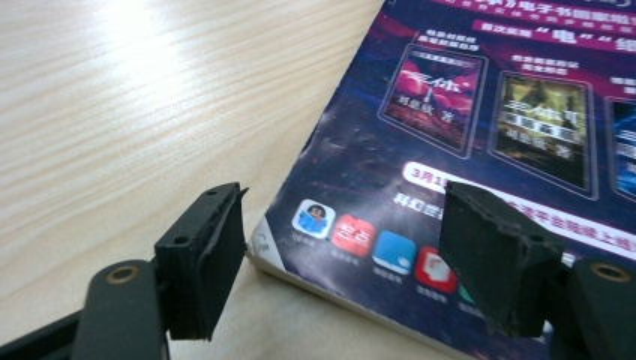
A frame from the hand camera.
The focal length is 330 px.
(1) The point at 417,276 and the point at 315,50: which is further from the camera?
Solution: Of the point at 417,276 and the point at 315,50, the more remote from the camera is the point at 315,50.
(2) What's the camera depth reading for the point at 57,299?
Solution: The camera's distance to the point at 57,299 comes out to 10.9 centimetres.
(3) how far between the point at 176,122 and the point at 417,276
Solution: The point at 176,122 and the point at 417,276 are 12.5 centimetres apart.
(4) Work out which of the point at 615,237 and the point at 378,135 is closer to the camera.
Solution: Between the point at 615,237 and the point at 378,135, the one that comes first in depth is the point at 615,237.
(5) Compare the depth of the point at 410,311 and the point at 176,122. Which is farther?
Solution: Depth comparison of the point at 410,311 and the point at 176,122: the farther is the point at 176,122.
(6) what is distance between the point at 410,311 and the point at 315,50
Solution: The 3D distance between the point at 410,311 and the point at 315,50 comes to 14.4 centimetres.
(7) The point at 378,135 from the point at 57,299, distance?
Solution: The 3D distance between the point at 378,135 and the point at 57,299 comes to 12.9 centimetres.
